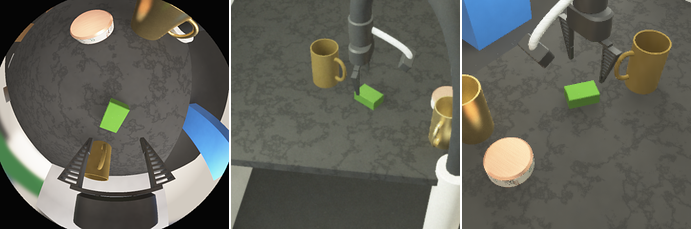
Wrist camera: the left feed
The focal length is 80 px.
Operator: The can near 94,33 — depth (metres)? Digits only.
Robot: 0.074
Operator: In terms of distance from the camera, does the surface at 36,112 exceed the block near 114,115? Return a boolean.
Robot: true
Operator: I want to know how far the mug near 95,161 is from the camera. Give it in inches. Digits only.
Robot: 6.7
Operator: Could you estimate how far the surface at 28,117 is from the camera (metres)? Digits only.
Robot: 0.221
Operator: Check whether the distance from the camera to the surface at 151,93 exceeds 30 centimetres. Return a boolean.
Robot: false
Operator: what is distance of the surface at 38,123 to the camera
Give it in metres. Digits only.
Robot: 0.228
